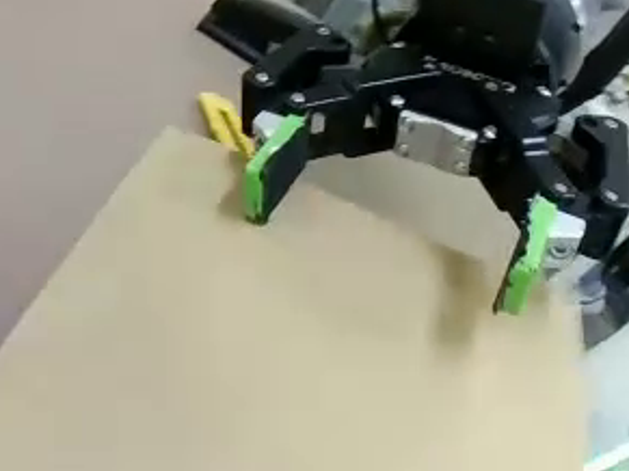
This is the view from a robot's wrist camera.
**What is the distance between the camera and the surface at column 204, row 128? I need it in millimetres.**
~476 mm.

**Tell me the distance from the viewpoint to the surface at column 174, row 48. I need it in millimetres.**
~524 mm.

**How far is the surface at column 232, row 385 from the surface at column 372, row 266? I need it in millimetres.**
~88 mm.

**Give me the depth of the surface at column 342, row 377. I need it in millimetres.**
~238 mm.

